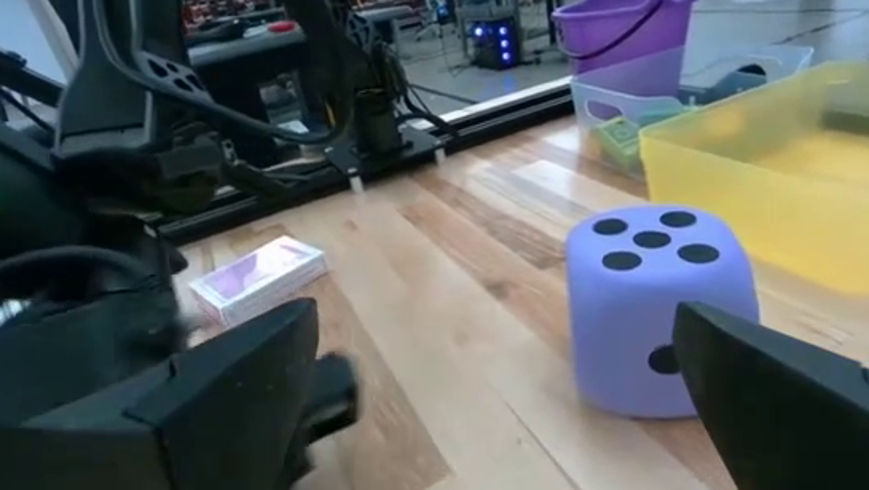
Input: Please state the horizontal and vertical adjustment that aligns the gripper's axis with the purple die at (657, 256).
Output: Right 0.081 m, down 0.036 m
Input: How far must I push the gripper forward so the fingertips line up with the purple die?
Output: 0.117 m
